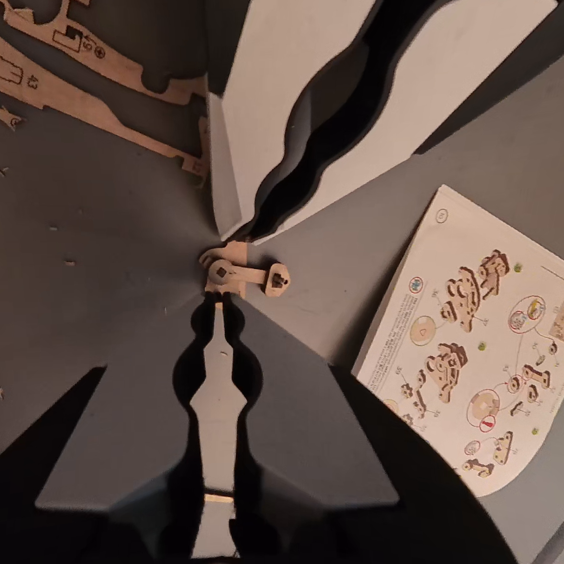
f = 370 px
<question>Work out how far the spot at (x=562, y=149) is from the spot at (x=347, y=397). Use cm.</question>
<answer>18.5</answer>
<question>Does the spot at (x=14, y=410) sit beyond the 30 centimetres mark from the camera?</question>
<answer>no</answer>
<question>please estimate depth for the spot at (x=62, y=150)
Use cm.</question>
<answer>12.9</answer>
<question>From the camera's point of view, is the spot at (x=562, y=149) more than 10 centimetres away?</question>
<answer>yes</answer>
